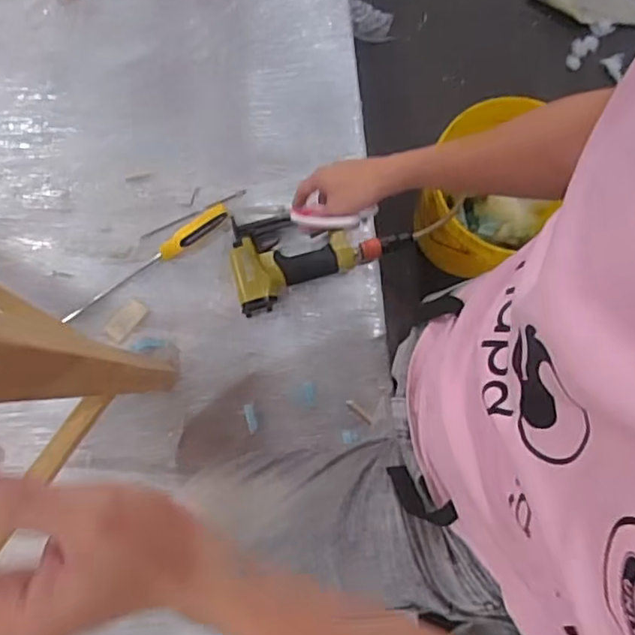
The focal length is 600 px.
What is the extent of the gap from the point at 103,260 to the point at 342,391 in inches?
15.31

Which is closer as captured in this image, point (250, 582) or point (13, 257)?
point (250, 582)

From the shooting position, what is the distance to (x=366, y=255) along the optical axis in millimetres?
853

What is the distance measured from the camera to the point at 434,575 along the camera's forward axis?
585mm

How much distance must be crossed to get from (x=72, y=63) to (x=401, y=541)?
0.803 meters

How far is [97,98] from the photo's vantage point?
870 mm

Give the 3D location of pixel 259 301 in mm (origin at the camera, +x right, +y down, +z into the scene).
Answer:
(-81, -24, 811)

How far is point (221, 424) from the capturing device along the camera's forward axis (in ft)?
2.691

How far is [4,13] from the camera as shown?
885mm

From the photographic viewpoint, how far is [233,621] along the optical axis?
0.295 m

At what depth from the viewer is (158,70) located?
889 millimetres

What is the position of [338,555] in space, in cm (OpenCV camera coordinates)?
(1.8, 22.4, 60.6)

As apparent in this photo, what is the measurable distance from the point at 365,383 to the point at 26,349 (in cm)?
44.2

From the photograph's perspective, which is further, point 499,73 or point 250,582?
point 499,73

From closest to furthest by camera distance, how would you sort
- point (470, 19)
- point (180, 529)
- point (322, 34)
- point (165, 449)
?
point (180, 529) < point (165, 449) < point (322, 34) < point (470, 19)

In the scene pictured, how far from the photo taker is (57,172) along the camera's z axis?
85.9 cm

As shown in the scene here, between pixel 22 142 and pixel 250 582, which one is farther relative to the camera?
pixel 22 142

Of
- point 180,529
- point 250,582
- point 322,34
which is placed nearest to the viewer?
point 180,529

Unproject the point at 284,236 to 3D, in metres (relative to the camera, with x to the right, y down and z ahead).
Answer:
(-0.049, -0.119, 0.851)

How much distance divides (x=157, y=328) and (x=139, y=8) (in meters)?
0.512

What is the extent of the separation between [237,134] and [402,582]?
0.629 meters

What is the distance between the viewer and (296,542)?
0.637m

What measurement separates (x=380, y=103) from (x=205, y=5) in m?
0.767
